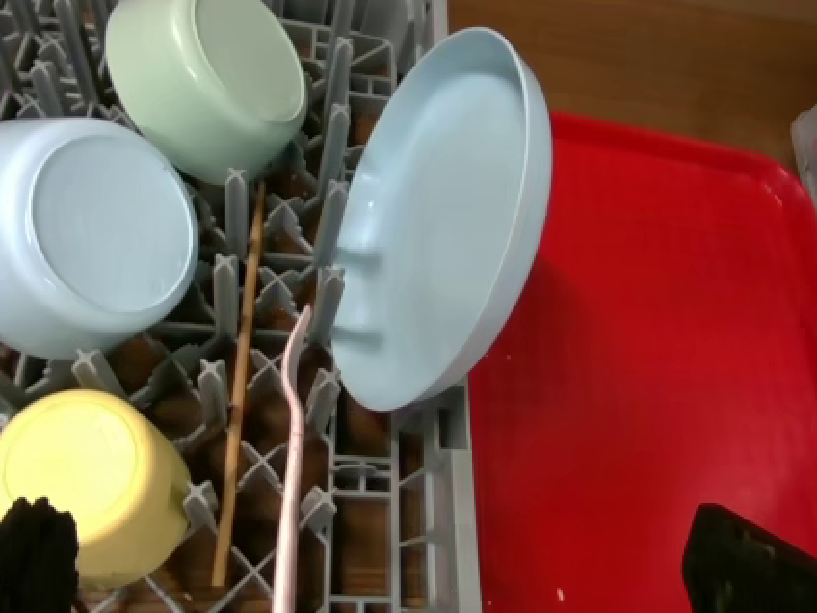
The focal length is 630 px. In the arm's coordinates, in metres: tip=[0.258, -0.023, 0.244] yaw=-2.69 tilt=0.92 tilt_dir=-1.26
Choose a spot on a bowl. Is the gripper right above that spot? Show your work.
Bowl: pixel (64, 239)
Spot straight below the gripper: (290, 592)
Gap right in the image ≈ -0.107 m
Gap up in the image ≈ 0.130 m
Image right, in the arm's axes = (cos(yaw), sin(yaw)) = (cos(-2.69), sin(-2.69)) = (-0.900, -0.436)
Image up, in the arm's axes = (-sin(yaw), cos(yaw)) = (0.436, -0.900)
Move = gap right × image right + gap up × image up = -0.107 × (-0.900, -0.436) + 0.130 × (0.436, -0.900) = (0.153, -0.070) m
New position = tip + move = (0.258, -0.023) + (0.153, -0.070) = (0.411, -0.093) m
Length of the move = √(0.153² + (-0.070)²) = 0.168 m
Lined up (within 0.02 m)? 0.168 ≥ 0.02, so no
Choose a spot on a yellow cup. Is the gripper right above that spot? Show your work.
Yellow cup: pixel (81, 453)
Spot straight below the gripper: (290, 592)
Gap right in the image ≈ -0.081 m
Gap up in the image ≈ 0.041 m
Image right, in the arm's axes = (cos(yaw), sin(yaw)) = (cos(-2.69), sin(-2.69)) = (-0.900, -0.436)
Image up, in the arm's axes = (-sin(yaw), cos(yaw)) = (0.436, -0.900)
Move = gap right × image right + gap up × image up = -0.081 × (-0.900, -0.436) + 0.041 × (0.436, -0.900) = (0.091, -0.002) m
New position = tip + move = (0.258, -0.023) + (0.091, -0.002) = (0.349, -0.025) m
Length of the move = √(0.091² + (-0.002)²) = 0.091 m
Lined up (within 0.02 m)? 0.091 ≥ 0.02, so no
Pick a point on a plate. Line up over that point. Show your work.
Plate: pixel (449, 189)
Spot straight below the gripper: (290, 592)
Gap right in the image ≈ 0.064 m
Gap up in the image ≈ 0.188 m
Image right, in the arm's axes = (cos(yaw), sin(yaw)) = (cos(-2.69), sin(-2.69)) = (-0.900, -0.436)
Image up, in the arm's axes = (-sin(yaw), cos(yaw)) = (0.436, -0.900)
Move = gap right × image right + gap up × image up = 0.064 × (-0.900, -0.436) + 0.188 × (0.436, -0.900) = (0.024, -0.197) m
New position = tip + move = (0.258, -0.023) + (0.024, -0.197) = (0.282, -0.220) m
Length of the move = √(0.024² + (-0.197)²) = 0.198 m
Already lined up (within 0.02 m)? 0.198 ≥ 0.02, so no
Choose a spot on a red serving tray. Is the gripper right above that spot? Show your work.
Red serving tray: pixel (669, 392)
Spot straight below the gripper: (290, 592)
Gap right in the image ≈ 0.245 m
Gap up in the image ≈ 0.127 m
Image right, in the arm's axes = (cos(yaw), sin(yaw)) = (cos(-2.69), sin(-2.69)) = (-0.900, -0.436)
Image up, in the arm's axes = (-sin(yaw), cos(yaw)) = (0.436, -0.900)
Move = gap right × image right + gap up × image up = 0.245 × (-0.900, -0.436) + 0.127 × (0.436, -0.900) = (-0.165, -0.221) m
New position = tip + move = (0.258, -0.023) + (-0.165, -0.221) = (0.093, -0.244) m
Length of the move = √((-0.165)² + (-0.221)²) = 0.276 m
Lined up (within 0.02 m)? 0.276 ≥ 0.02, so no
